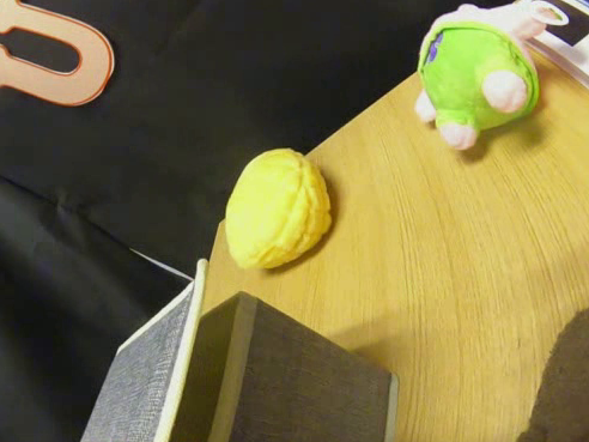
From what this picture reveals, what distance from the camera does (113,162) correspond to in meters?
0.856

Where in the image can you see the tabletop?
(502, 235)

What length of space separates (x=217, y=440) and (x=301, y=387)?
0.241 ft

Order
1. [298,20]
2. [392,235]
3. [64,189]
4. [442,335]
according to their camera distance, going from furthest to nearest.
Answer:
1. [64,189]
2. [298,20]
3. [392,235]
4. [442,335]

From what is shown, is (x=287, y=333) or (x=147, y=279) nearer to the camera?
(x=287, y=333)

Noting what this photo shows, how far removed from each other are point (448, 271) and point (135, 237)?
3.011ft

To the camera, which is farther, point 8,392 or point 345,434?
point 8,392

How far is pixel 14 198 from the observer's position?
83.1cm

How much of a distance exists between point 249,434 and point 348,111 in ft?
2.097

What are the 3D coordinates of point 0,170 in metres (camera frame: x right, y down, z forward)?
(-0.809, -0.206, 0.891)

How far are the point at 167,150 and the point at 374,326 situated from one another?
638mm

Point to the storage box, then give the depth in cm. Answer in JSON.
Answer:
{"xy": [303, 409], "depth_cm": 21.7}

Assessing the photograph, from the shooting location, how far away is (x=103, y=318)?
0.845 metres

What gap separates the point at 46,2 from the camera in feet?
1.738

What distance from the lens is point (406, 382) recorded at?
30.2 centimetres

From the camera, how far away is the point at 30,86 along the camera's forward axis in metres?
0.686

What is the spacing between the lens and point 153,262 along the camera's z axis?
1.014m

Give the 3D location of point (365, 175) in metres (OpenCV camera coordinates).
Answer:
(0.100, -0.071, 0.531)

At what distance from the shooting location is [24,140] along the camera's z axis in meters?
0.811
